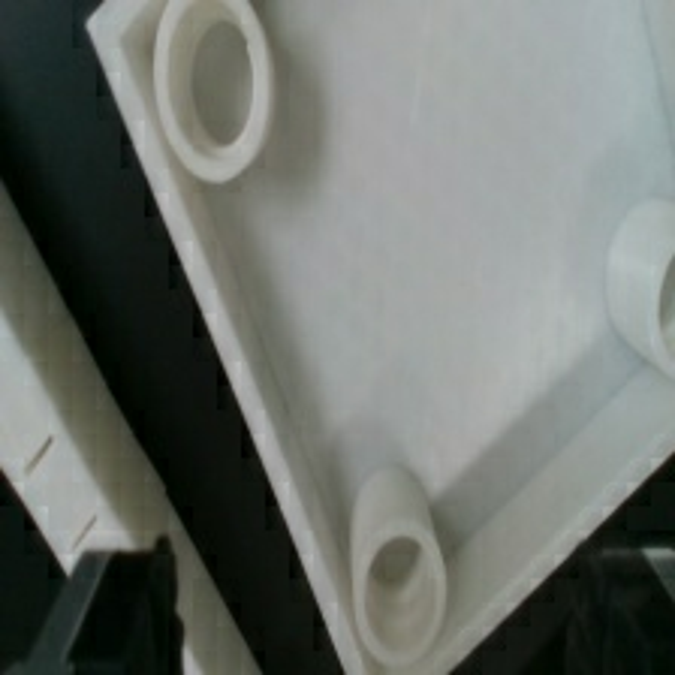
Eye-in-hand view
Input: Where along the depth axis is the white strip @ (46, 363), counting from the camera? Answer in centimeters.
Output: The camera is 15.3 cm from the white strip @ (46, 363).
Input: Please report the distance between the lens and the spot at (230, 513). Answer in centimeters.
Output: Its depth is about 18.5 cm.
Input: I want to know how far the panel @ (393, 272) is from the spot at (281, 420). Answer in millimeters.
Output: Around 51 mm, point to point.
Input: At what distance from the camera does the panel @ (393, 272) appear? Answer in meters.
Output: I'd say 0.176 m.
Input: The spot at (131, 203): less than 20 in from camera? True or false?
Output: true
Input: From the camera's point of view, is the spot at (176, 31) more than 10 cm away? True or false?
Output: true
